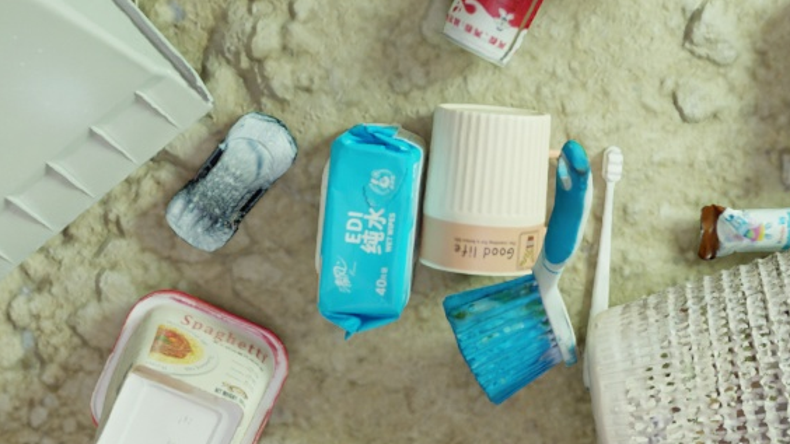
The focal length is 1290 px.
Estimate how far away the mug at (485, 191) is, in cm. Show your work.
Edges: (486, 105), (486, 276)
True size across the line of sight ≈ 11.6 cm
Size in pixels = 276 − 105 = 171 px
Distance = focal length × true size ÷ size in pixels = 1290 × 11.6 ÷ 171 = 87.5 cm
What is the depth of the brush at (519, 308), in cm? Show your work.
Edges: (590, 165), (456, 341)
True size across the line of sight ≈ 13.5 cm
Size in pixels = √((590 − 456)² + (341 − 165)²) = 221 px
Distance = focal length × true size ÷ size in pixels = 1290 × 13.5 ÷ 221 = 78.8 cm
